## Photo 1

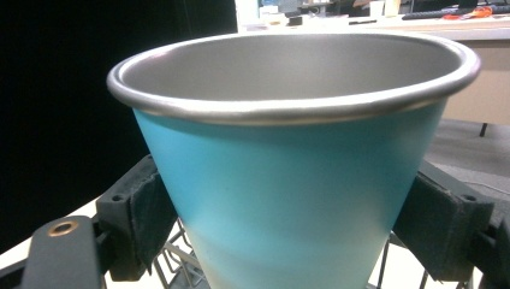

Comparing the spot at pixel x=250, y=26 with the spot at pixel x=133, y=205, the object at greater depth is the spot at pixel x=250, y=26.
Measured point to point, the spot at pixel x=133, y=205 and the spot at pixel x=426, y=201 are 80 millimeters apart.
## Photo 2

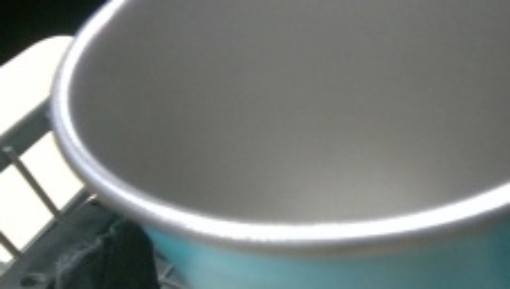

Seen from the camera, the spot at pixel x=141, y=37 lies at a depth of 90 millimeters.
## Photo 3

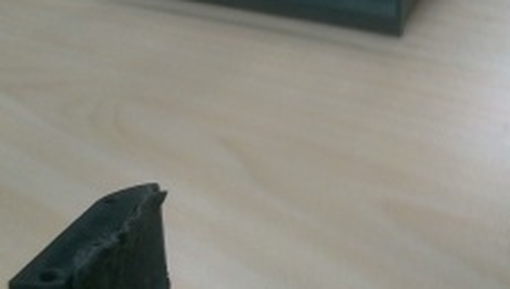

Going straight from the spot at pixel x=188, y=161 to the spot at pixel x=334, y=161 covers 69 millimeters.
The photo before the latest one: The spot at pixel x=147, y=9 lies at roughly 91 millimeters from the camera.
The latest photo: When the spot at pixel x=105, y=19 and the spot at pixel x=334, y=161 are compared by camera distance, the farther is the spot at pixel x=105, y=19.
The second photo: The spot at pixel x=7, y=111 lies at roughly 391 millimeters from the camera.
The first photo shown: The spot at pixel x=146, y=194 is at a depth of 72 millimeters.
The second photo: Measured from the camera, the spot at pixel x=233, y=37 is 104 millimeters away.
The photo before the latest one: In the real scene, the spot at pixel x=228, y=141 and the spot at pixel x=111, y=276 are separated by 46 millimeters, point to point.
